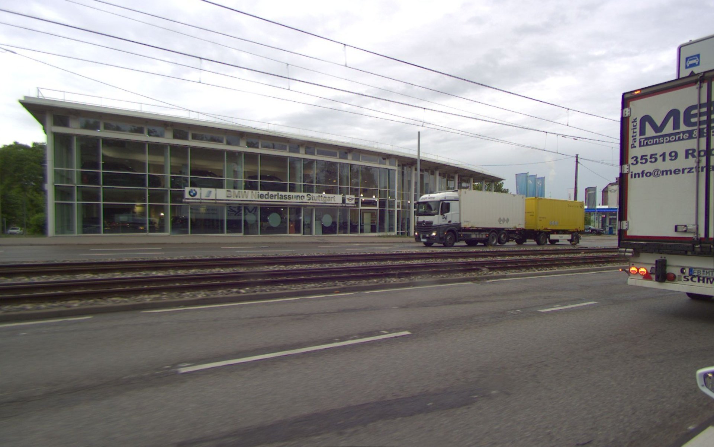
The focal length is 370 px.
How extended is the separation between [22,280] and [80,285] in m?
1.12

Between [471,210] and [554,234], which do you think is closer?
[471,210]

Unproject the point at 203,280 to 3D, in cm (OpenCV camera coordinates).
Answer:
(-341, 114, 800)

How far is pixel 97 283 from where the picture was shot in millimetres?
7832

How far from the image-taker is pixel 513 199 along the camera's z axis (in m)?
29.4

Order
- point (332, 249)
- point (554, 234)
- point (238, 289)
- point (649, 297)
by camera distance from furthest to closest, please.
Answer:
point (554, 234), point (332, 249), point (649, 297), point (238, 289)

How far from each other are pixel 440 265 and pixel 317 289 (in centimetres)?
497

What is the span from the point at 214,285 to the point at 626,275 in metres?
8.04

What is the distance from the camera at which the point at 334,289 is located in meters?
8.19

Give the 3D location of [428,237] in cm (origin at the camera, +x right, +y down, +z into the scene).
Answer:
(497, 77, 2640)

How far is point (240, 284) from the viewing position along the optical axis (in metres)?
7.82

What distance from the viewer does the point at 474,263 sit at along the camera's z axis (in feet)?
45.0

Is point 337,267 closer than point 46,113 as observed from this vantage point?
Yes

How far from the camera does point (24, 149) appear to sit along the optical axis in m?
42.2

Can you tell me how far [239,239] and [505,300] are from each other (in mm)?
20106

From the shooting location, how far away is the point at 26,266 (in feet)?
30.0

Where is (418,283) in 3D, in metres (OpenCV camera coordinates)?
(1.50, 1.40, 9.30)

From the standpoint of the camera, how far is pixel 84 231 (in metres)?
23.4

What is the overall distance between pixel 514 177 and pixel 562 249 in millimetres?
29637

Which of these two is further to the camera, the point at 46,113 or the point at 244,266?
the point at 46,113

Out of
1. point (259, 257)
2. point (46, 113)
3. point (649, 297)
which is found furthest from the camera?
point (46, 113)

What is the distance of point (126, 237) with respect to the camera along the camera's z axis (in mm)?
21377

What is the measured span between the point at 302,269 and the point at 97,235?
17767 mm
